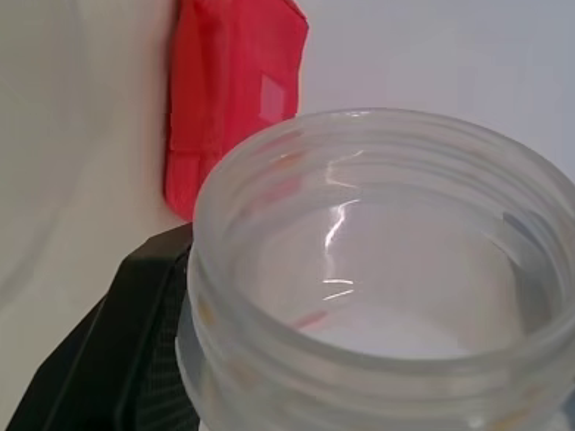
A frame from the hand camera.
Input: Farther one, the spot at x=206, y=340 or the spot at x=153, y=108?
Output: the spot at x=153, y=108
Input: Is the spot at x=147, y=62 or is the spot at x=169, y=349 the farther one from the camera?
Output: the spot at x=147, y=62
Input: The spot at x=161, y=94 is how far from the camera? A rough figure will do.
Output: 47 cm
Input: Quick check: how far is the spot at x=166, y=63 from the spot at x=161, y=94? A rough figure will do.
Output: 3 cm
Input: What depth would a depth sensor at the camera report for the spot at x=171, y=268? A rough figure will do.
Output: 7 cm
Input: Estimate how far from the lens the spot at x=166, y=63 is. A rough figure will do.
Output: 48 cm
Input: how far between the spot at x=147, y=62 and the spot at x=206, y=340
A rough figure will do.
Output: 41 cm
